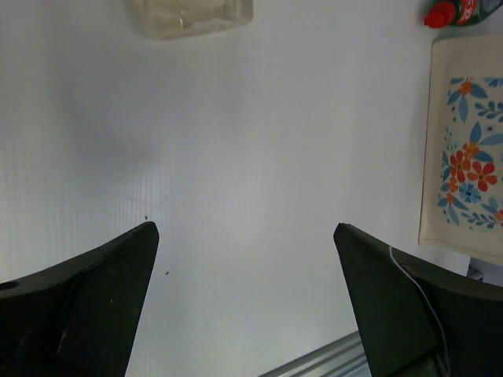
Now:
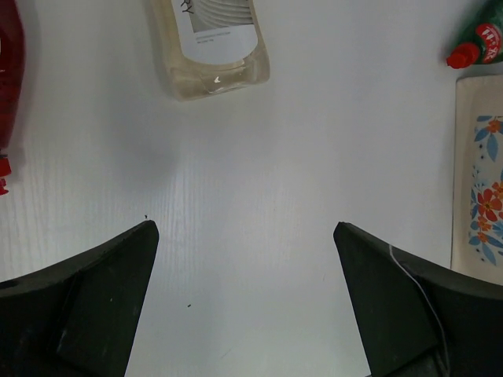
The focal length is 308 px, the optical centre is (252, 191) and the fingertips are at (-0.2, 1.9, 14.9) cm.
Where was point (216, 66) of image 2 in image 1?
[193, 0]
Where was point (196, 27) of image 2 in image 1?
out of view
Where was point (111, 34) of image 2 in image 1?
out of view
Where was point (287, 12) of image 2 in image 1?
out of view
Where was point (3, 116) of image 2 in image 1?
out of view
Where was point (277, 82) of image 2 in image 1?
[258, 26]
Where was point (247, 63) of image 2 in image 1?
out of view
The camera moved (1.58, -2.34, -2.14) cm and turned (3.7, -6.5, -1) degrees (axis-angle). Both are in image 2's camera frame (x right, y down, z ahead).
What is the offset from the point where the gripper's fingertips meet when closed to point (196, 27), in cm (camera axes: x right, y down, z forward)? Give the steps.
Same point in image 1: out of view, so can't triangulate
Depth by eye ≈ 23.3 cm
Right of the camera = (x - centre x) * depth / focal length = (196 - 252) * 23.3 / 308 = -4.2 cm
Down from the camera = (y - centre y) * depth / focal length = (27 - 191) * 23.3 / 308 = -12.4 cm
From the fingertips = (right, down, depth) - fingertips = (-4.2, -12.4, 23.3) - (-0.2, 1.9, 14.9) = (-4.0, -14.3, 8.4) cm
Would closing now pinch that exact spot? no
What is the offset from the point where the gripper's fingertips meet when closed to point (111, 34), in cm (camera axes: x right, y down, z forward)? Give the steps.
Same point in image 1: out of view, so can't triangulate
Depth by eye ≈ 24.8 cm
Right of the camera ≈ -11.5 cm
Down from the camera ≈ -12.8 cm
From the fingertips = (right, down, depth) - fingertips = (-11.5, -12.8, 24.8) - (-0.2, 1.9, 14.9) = (-11.3, -14.7, 9.9) cm
Would closing now pinch that exact spot? no
